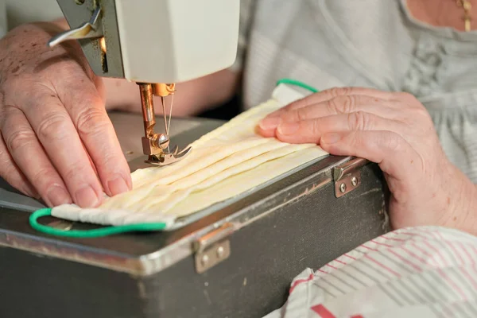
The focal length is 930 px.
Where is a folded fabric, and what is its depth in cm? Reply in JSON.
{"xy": [204, 173], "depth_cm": 48.0}
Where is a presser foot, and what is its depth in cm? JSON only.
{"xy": [168, 157], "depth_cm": 49.8}
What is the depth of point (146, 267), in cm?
40.7
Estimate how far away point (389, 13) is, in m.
0.725
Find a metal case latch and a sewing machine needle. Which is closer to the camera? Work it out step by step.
Metal case latch: pixel (213, 247), depth ≈ 43.4 cm
Sewing machine needle: pixel (164, 119), depth ≈ 49.9 cm
Depths: 43.4 < 49.9
Closer to the camera: metal case latch
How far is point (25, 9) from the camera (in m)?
0.627
